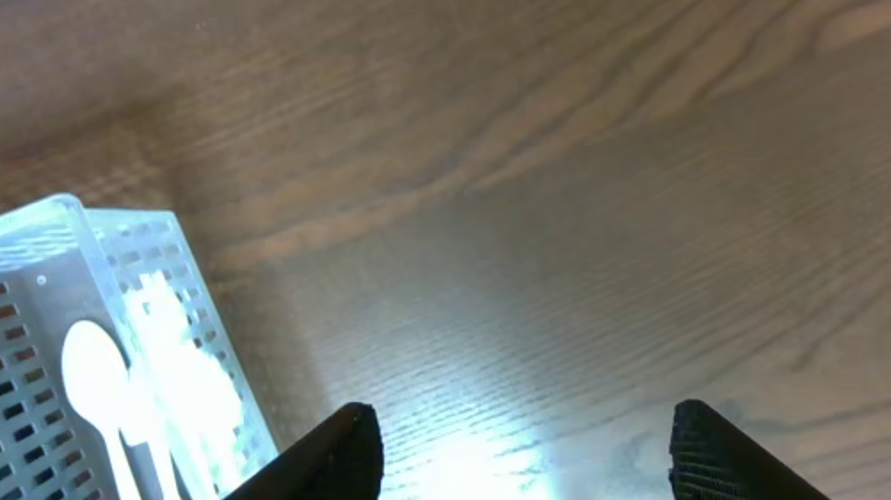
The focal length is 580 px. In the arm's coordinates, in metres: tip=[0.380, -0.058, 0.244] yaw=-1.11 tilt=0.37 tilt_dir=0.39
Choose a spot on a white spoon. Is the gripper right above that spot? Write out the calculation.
White spoon: pixel (96, 381)
Going straight down, the gripper lands at: (505, 268)
Offset right in the picture ~ -0.248 m
Offset up in the picture ~ -0.069 m
Picture right, in the arm's axes = (cos(yaw), sin(yaw)) = (cos(-1.11), sin(-1.11)) = (0.445, -0.896)
Picture up, in the arm's axes = (-sin(yaw), cos(yaw)) = (0.896, 0.445)
Move = offset right * picture right + offset up * picture up = -0.248 * (0.445, -0.896) + (-0.069) * (0.896, 0.445) = (-0.172, 0.192) m
Goal = tip + move = (0.380, -0.058) + (-0.172, 0.192) = (0.208, 0.134) m
Length of the move = sqrt((-0.172)**2 + 0.192**2) = 0.258 m
Lined up (within 0.02 m)? 0.258 >= 0.02, so no
